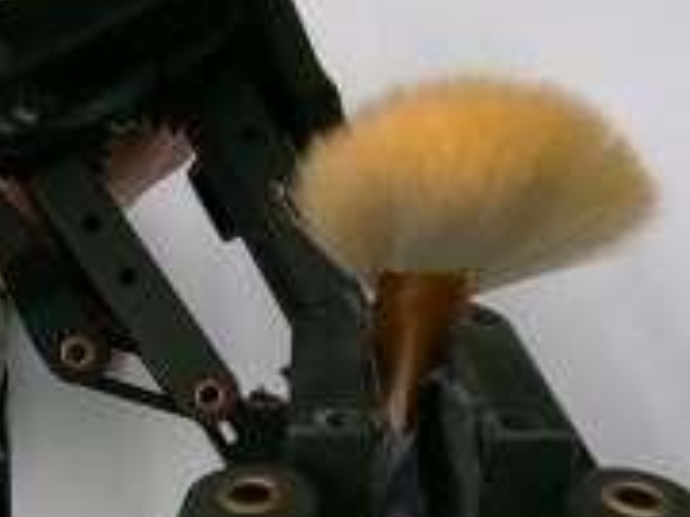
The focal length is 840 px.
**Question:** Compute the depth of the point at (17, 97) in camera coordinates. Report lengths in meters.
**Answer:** 0.128 m

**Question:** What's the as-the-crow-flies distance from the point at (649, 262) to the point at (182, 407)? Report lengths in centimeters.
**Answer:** 21.4 cm

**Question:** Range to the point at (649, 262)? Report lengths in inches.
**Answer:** 11.8 in

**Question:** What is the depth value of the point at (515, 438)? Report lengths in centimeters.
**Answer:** 7.4 cm

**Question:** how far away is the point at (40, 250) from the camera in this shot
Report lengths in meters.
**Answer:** 0.130 m

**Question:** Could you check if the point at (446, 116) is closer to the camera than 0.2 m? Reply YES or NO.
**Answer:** YES

